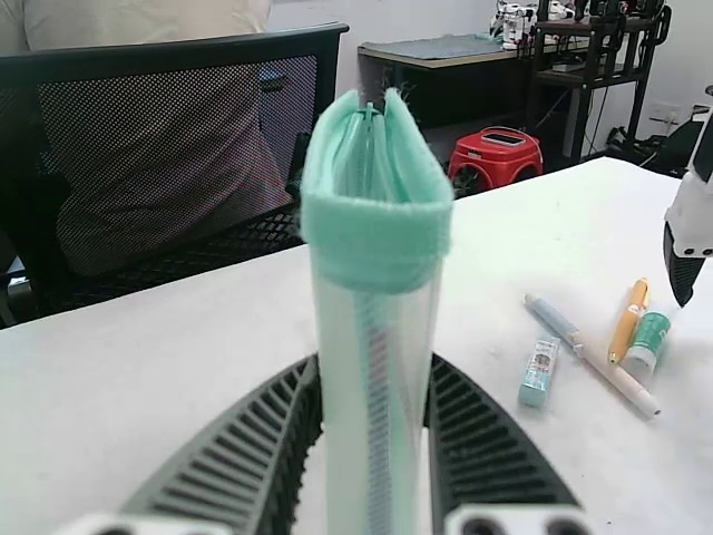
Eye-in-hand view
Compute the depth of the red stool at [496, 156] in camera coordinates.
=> About 231.5 cm from the camera.
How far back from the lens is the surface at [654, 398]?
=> That's 32.8 cm.
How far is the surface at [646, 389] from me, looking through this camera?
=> Estimated at 33.6 cm.
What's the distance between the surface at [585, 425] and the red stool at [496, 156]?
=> Roughly 214.6 cm.
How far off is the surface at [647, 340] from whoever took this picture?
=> It's about 35.8 cm away.
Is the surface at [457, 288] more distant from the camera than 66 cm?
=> No
